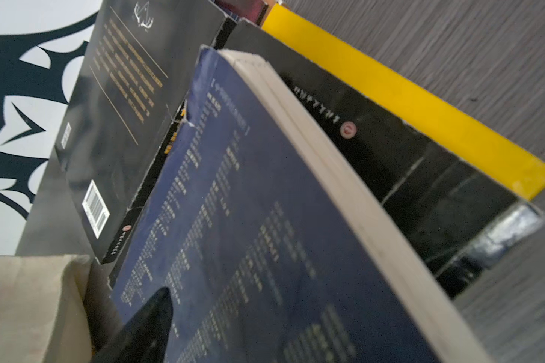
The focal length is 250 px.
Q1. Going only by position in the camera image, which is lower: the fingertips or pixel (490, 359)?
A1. pixel (490, 359)

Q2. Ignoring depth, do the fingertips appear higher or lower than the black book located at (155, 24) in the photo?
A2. lower

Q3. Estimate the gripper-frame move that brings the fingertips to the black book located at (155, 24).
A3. left by 7.9 cm, up by 8.5 cm and forward by 12.9 cm

